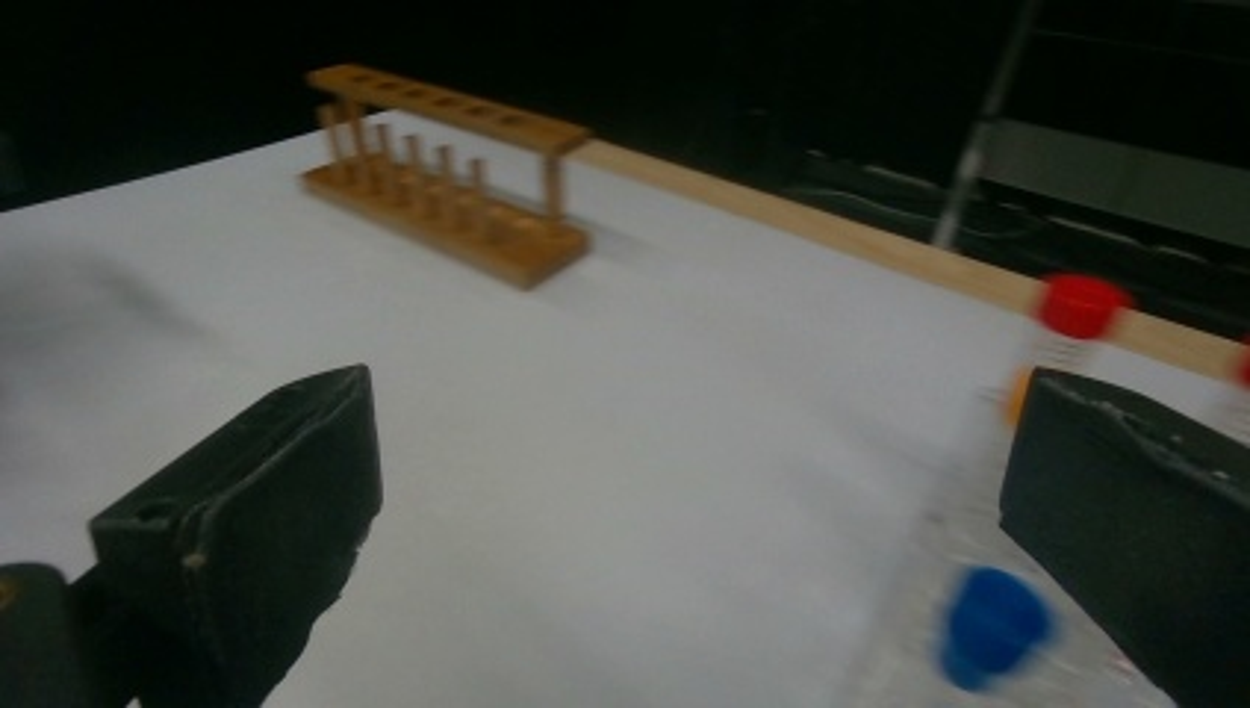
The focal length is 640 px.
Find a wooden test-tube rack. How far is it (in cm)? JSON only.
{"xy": [378, 181], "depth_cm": 48.1}
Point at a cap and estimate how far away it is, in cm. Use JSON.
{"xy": [1083, 302], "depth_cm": 17.8}
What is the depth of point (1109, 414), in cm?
7.1
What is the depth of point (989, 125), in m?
1.496
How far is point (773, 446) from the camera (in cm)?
30.6
